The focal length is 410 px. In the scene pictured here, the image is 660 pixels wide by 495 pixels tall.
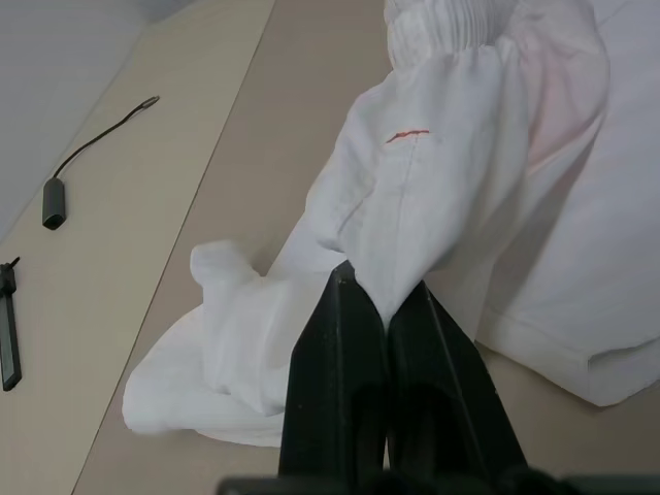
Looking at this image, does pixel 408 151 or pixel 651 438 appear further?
pixel 651 438

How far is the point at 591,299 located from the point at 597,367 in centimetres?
2.6

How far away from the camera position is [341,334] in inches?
2.53

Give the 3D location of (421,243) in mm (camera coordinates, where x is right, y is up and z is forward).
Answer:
(17, 1, 73)

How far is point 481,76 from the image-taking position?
0.108 meters

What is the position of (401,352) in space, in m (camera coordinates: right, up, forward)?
(0.012, -0.016, 0.064)

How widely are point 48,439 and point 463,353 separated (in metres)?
0.380

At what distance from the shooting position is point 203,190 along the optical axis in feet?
1.326

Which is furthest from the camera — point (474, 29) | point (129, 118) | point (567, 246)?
point (129, 118)

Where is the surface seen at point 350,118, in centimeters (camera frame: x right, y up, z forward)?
(0.6, 3.6, 11.3)

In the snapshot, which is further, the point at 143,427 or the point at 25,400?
the point at 25,400

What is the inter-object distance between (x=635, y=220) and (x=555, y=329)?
55mm

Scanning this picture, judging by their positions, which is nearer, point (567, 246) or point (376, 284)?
point (376, 284)

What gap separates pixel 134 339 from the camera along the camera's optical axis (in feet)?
1.080

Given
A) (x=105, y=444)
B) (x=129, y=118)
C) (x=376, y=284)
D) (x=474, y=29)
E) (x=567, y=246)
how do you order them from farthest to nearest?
(x=129, y=118) → (x=105, y=444) → (x=567, y=246) → (x=474, y=29) → (x=376, y=284)

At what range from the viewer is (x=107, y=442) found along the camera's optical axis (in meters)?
0.286

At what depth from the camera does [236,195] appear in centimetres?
36.6

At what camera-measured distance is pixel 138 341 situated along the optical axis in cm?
32.5

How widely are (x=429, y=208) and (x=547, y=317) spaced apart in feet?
0.385

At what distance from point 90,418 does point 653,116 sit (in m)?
0.399

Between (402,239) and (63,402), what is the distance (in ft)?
1.231

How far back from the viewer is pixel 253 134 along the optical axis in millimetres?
415

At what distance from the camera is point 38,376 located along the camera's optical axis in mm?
377
